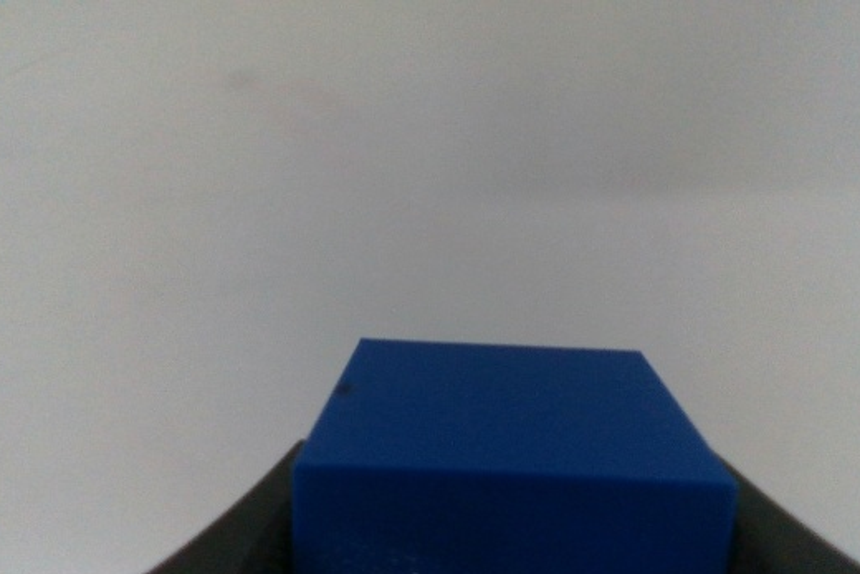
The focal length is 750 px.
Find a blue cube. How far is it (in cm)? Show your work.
Position in the image: (508, 470)
Opposite edges: (295, 467), (723, 467)
Apparent size = 723 - 295 = 428 px
Actual size: about 5.8 cm
Distance from the camera = focal length * actual size / apparent size = 750 * 5.8 / 428 = 10.2 cm
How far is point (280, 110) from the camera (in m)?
0.22
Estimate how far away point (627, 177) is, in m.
0.22
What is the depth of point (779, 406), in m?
0.23
